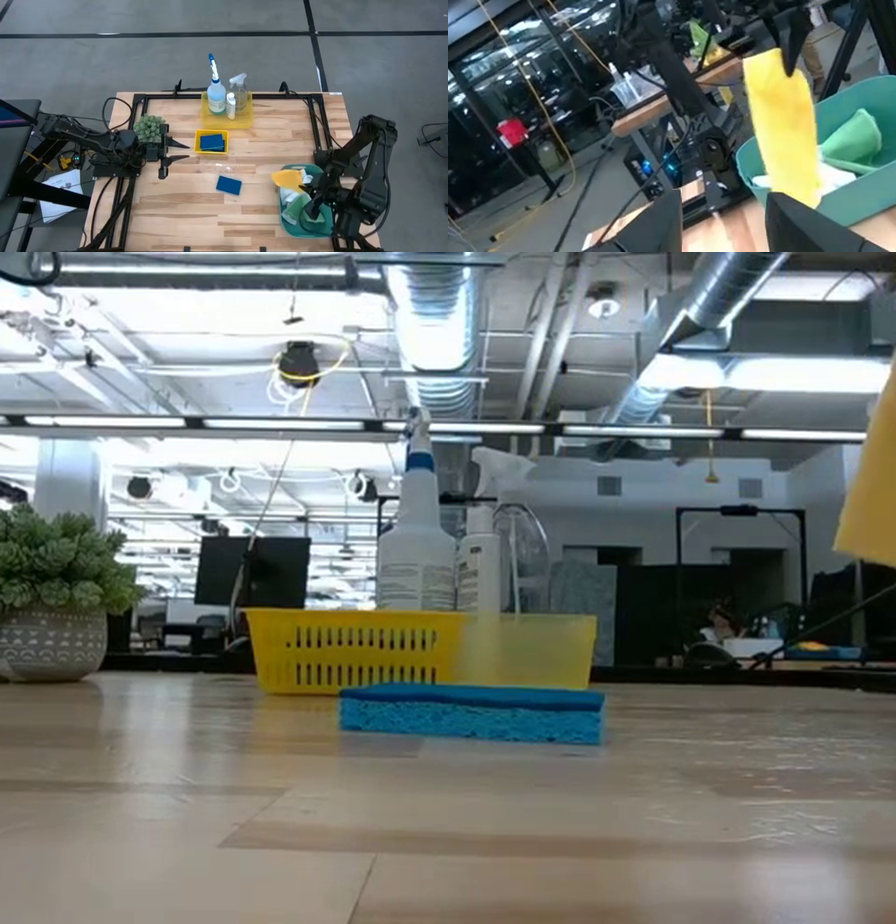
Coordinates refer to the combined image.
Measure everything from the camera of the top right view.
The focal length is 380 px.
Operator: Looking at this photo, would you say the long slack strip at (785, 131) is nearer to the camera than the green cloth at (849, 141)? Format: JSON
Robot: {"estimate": true}
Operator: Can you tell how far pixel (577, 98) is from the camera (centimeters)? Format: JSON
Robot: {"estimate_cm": 469.7}
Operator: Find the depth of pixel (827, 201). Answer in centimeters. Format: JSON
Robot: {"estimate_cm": 48.5}
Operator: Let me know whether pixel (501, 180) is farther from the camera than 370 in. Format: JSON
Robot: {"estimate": false}
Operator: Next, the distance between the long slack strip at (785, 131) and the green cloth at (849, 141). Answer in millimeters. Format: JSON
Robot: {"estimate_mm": 152}
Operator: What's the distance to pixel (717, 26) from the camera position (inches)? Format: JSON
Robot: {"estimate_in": 85.5}
